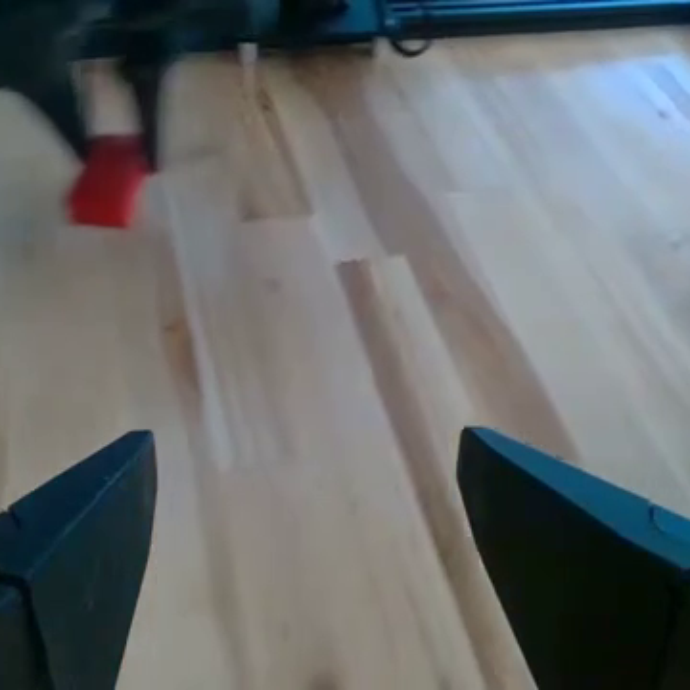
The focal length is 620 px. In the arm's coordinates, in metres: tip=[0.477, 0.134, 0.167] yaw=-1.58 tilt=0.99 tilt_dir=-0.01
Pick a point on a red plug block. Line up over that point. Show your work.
Red plug block: pixel (106, 190)
Going straight down, the gripper lands at: (287, 645)
Offset right in the picture ≈ -0.089 m
Offset up in the picture ≈ 0.196 m
Picture right, in the arm's axes = (cos(yaw), sin(yaw)) = (cos(-1.58), sin(-1.58)) = (-0.009, -1.000)
Picture up, in the arm's axes = (-sin(yaw), cos(yaw)) = (1.000, -0.009)
Move = offset right × picture right + offset up × picture up = -0.089 × (-0.009, -1.000) + 0.196 × (1.000, -0.009) = (0.197, 0.087) m
New position = tip + move = (0.477, 0.134) + (0.197, 0.087) = (0.674, 0.221) m
Length of the move = √(0.197² + 0.087²) = 0.215 m
Lined up already (within 0.02 m)? 0.215 ≥ 0.02, so no
